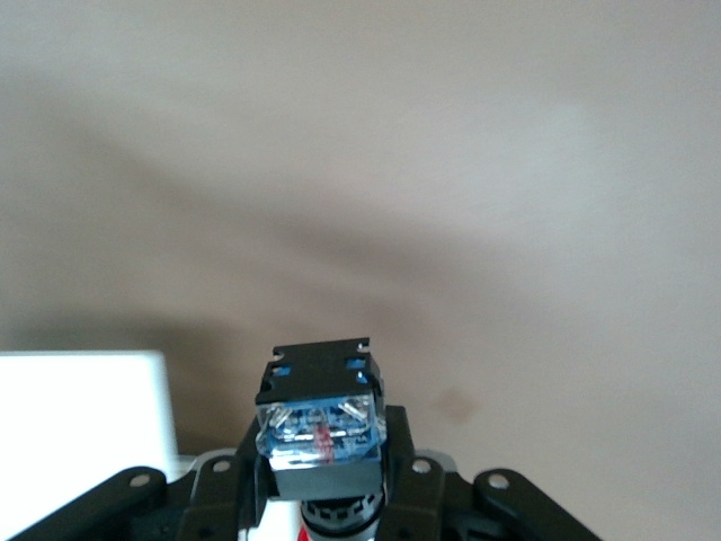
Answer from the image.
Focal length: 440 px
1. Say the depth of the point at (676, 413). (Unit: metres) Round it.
approx. 0.33 metres
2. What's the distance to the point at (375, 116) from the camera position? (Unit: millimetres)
approx. 340 millimetres
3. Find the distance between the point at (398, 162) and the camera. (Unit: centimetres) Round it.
approx. 34 centimetres
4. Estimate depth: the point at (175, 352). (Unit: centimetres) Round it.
approx. 41 centimetres
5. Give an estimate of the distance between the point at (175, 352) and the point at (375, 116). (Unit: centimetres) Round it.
approx. 28 centimetres
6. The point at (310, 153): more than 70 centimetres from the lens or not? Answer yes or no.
no
